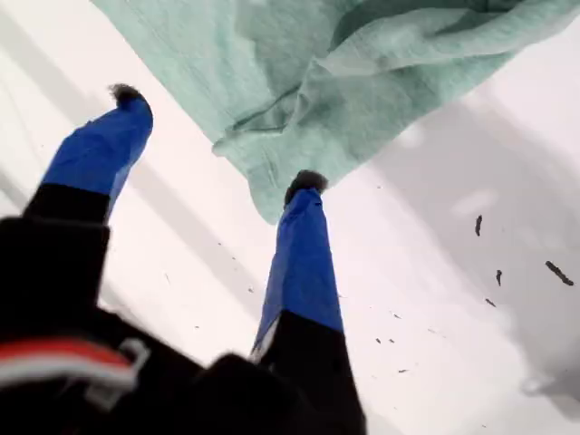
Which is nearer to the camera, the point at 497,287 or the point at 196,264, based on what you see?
the point at 497,287

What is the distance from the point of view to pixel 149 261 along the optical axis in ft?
1.189

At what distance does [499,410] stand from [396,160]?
168 millimetres

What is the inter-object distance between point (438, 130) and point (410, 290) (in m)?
0.097

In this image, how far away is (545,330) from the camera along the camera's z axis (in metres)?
0.229

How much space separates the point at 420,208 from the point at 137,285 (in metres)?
0.261

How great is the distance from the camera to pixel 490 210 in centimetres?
21.1

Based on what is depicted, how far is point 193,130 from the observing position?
268 millimetres

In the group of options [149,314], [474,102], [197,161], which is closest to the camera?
[474,102]

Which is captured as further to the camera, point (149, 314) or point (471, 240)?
point (149, 314)

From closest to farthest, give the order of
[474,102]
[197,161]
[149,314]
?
[474,102], [197,161], [149,314]

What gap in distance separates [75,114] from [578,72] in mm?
288

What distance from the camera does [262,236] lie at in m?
0.291

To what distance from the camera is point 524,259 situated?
215 mm

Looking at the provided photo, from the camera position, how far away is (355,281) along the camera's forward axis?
27.3cm

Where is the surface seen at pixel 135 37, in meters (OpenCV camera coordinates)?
(-0.084, -0.100, 0.249)

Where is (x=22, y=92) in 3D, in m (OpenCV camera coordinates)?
(-0.189, -0.089, 0.321)

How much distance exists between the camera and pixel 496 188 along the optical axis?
0.205 metres

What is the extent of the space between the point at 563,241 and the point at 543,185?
1.14 inches

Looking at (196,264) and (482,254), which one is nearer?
(482,254)

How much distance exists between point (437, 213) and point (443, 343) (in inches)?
3.42

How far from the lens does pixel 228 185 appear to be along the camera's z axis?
0.922 ft

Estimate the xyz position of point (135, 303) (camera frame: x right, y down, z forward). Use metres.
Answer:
(-0.137, 0.077, 0.403)
